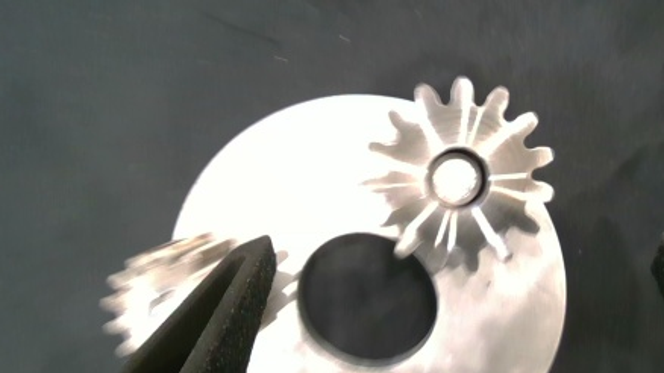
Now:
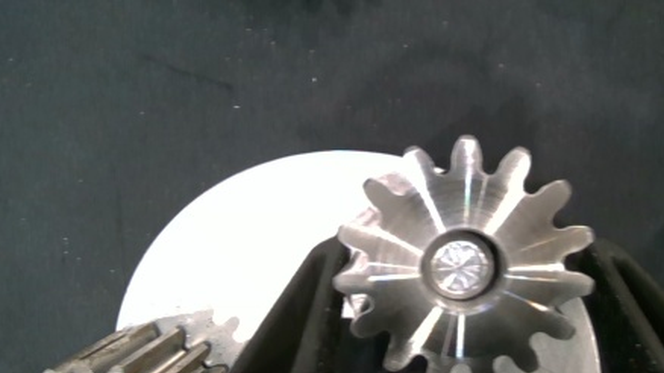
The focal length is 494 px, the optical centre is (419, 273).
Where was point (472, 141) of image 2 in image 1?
[466, 80]
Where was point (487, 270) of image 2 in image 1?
[476, 183]
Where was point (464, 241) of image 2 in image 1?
[459, 159]
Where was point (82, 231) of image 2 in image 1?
[149, 158]
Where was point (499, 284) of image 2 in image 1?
[484, 193]
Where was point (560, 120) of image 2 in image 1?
[539, 76]
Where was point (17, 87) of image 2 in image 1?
[103, 37]
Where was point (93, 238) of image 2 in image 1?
[158, 164]
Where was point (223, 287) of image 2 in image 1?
[265, 205]
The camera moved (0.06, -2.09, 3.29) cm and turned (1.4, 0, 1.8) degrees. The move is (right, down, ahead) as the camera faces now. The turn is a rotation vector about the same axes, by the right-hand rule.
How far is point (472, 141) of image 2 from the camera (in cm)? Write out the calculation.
Same point in image 1: (466, 80)
Lens distortion: small
With the camera's turn undone = (466, 80) rotated by (-1.4, 0, -1.8) degrees = (460, 92)
Disparity in y = 92 - 141 = -49 px
Pixels from centre = 92 - 273 = -181 px
Depth = (focal length · move down - pixels from centre · move ahead) / disparity = (494 · (-2.09) - (-181) · 3.29) / (-49) = (-1032.46 - (-595.49)) / (-49) = -436.97 / (-49) = 8.9 cm
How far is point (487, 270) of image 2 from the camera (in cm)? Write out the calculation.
Same point in image 1: (476, 183)
Lens distortion: small
With the camera's turn undone = (476, 183) rotated by (-1.4, 0, -1.8) degrees = (473, 194)
Disparity in y = 194 - 270 = -76 px
Pixels from centre = 194 - 273 = -79 px
Depth = (focal length · move down - pixels from centre · move ahead) / disparity = (494 · (-2.09) - (-79) · 3.29) / (-76) = (-1032.46 - (-259.91)) / (-76) = -772.55 / (-76) = 10.2 cm
